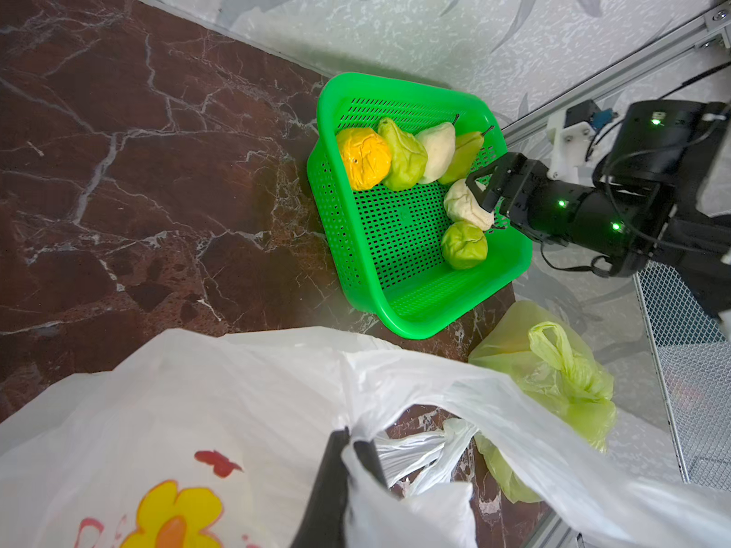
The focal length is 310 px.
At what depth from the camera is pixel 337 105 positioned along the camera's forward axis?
1.009ft

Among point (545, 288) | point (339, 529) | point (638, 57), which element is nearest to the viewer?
point (339, 529)

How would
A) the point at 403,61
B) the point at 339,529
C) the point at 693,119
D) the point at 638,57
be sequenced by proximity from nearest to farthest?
the point at 339,529 < the point at 693,119 < the point at 403,61 < the point at 638,57

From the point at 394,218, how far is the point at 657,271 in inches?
15.53

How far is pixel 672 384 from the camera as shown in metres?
0.473

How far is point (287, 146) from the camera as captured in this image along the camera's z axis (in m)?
0.363

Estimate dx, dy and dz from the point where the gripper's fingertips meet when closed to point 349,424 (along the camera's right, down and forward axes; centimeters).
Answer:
(-0.2, 0.3, 2.1)

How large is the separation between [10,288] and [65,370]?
6.3cm

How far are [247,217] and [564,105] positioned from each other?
2.155 ft

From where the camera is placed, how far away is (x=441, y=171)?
1.525 ft

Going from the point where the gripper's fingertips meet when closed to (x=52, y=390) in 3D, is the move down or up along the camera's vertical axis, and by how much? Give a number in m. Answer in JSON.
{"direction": "down", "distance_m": 0.025}

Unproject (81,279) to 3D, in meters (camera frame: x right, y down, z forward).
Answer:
(-0.217, 0.004, 0.223)

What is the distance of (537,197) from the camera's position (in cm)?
35.7

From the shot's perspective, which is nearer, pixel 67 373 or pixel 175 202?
pixel 67 373

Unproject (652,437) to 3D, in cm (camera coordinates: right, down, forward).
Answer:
(50.5, 27.0, 56.7)

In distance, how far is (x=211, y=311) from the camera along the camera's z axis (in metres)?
0.279

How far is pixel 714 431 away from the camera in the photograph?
1.525 feet

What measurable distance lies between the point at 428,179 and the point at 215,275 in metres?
0.323

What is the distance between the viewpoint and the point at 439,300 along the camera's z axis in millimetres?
391

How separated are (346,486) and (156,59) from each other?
37.6 cm

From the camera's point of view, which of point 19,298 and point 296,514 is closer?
point 296,514

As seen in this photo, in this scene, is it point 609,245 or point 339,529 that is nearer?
point 339,529

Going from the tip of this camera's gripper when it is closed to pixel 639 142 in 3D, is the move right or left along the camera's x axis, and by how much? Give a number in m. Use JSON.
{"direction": "right", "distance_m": 0.235}

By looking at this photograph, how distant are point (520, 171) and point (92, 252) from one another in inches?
16.66

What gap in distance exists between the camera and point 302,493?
0.136 meters

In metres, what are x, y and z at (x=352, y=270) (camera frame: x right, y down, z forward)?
(-0.015, -0.004, 0.330)

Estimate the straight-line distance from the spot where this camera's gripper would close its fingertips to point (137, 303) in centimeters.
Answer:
23.7
